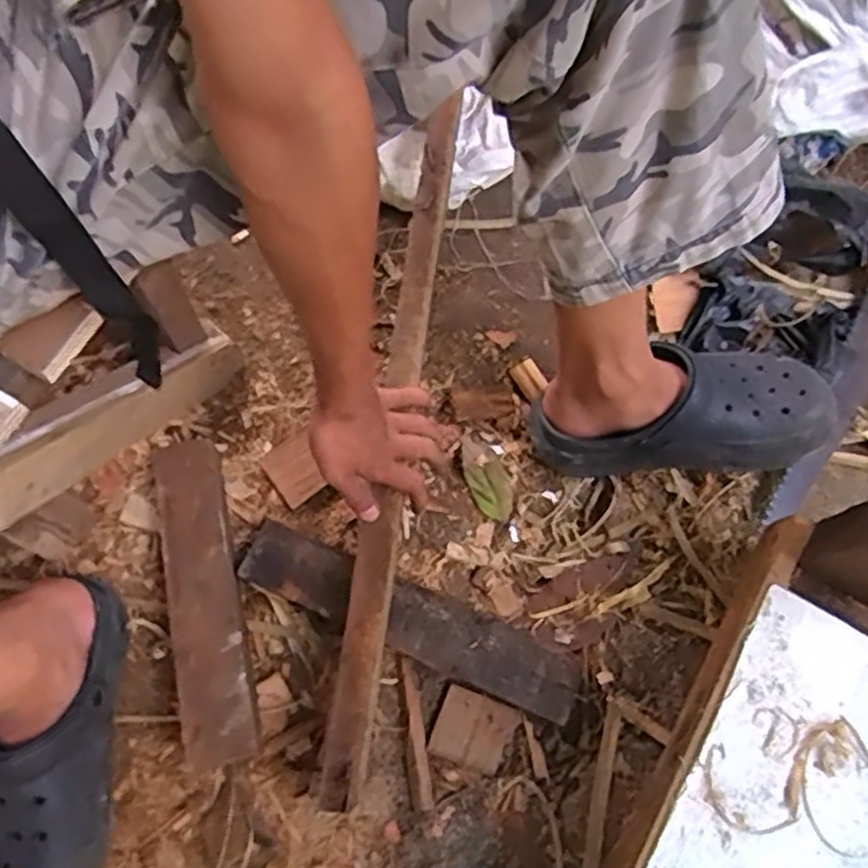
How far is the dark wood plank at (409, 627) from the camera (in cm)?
68.3
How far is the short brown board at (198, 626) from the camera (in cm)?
66.8
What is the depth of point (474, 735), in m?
0.678
